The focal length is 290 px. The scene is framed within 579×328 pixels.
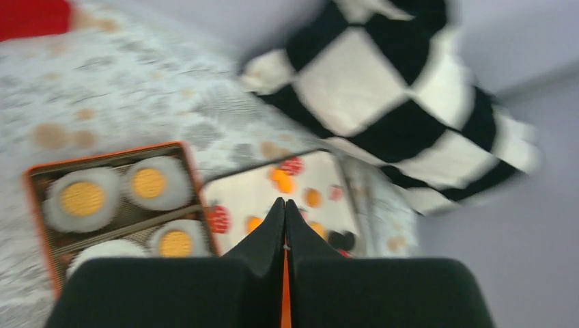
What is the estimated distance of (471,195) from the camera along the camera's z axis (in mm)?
703

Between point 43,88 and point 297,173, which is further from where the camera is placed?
point 297,173

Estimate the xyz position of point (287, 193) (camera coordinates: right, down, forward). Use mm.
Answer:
(-7, 56, 623)

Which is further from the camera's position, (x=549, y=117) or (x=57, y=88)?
(x=549, y=117)

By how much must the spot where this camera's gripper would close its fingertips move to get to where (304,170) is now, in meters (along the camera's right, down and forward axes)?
(0.033, -0.012, 0.515)

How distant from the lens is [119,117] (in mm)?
467

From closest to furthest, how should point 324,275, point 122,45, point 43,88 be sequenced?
point 324,275 → point 43,88 → point 122,45

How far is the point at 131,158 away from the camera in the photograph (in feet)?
1.483

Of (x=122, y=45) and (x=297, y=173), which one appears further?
(x=297, y=173)

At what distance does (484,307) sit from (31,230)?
0.500 meters

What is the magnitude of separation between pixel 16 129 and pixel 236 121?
1.084ft

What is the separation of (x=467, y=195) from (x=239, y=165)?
546 mm

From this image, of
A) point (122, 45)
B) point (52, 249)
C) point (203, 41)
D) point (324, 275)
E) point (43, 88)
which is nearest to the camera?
point (324, 275)

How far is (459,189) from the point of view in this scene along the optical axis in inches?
26.94

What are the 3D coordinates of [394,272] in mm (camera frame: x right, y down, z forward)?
(12, 12, 33)

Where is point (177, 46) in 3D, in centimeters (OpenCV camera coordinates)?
(-21.6, -23.1, 55.7)

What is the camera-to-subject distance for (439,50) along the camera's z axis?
491 mm

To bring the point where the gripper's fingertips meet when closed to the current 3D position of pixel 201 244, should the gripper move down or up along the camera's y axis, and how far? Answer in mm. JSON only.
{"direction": "down", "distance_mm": 112}

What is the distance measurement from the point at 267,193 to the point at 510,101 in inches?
26.76

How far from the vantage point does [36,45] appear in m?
0.427

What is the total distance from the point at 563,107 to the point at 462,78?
339mm

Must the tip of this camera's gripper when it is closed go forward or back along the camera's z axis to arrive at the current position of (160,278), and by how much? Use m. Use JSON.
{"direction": "back", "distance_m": 0.117}

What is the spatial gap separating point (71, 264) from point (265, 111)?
42.7cm

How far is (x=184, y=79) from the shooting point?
548 millimetres

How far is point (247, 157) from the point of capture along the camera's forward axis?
586 millimetres

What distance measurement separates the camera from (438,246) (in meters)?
0.855

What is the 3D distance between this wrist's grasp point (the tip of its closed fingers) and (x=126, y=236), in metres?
0.383
